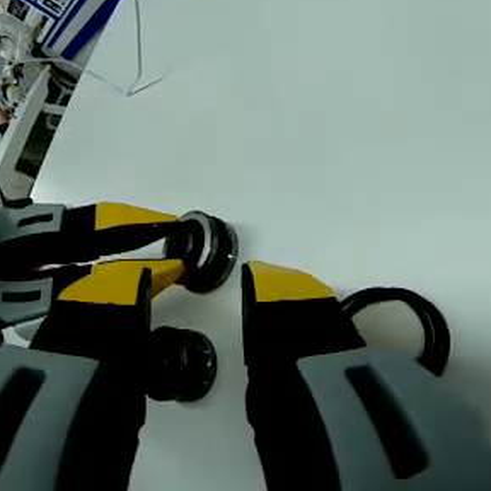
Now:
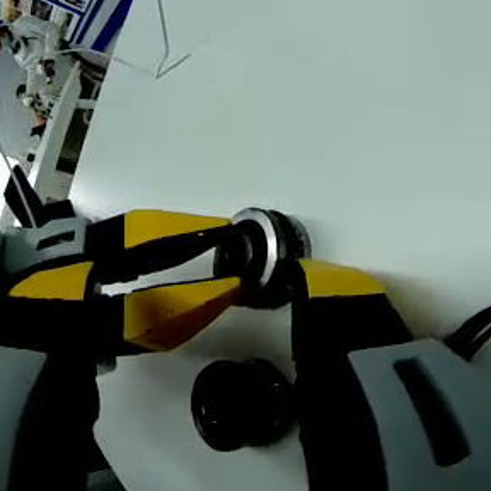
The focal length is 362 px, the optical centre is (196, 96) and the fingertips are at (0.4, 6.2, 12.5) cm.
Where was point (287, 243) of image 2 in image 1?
[219, 239]
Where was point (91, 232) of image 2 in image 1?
[67, 216]
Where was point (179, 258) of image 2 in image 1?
[137, 243]
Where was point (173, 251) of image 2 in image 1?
[132, 237]
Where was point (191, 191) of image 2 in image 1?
[148, 196]
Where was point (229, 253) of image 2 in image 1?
[176, 242]
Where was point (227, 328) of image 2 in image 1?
[170, 305]
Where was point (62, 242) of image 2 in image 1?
[40, 222]
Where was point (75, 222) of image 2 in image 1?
[53, 207]
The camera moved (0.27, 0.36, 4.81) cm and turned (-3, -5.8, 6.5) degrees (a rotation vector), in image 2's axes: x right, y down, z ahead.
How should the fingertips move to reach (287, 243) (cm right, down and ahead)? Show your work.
In image 1: (219, 239)
Lens distortion: too large to triangulate
Depth: about 12.3 cm
Right of the camera: about 3.4 cm
Down from the camera: about 5.5 cm
Offset = (right, down, depth) - fingertips = (3.4, 5.5, 12.3) - (0.4, 6.2, 12.5) = (3.0, -0.7, -0.2) cm
Between the fingers? maybe
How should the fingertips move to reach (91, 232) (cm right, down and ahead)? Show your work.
In image 1: (67, 216)
Lens distortion: too large to triangulate
Depth: about 15.9 cm
Right of the camera: about -5.0 cm
Down from the camera: about 6.5 cm
Offset = (right, down, depth) - fingertips = (-5.0, 6.5, 15.9) - (0.4, 6.2, 12.5) = (-5.4, 0.3, 3.4) cm
Between the fingers? no
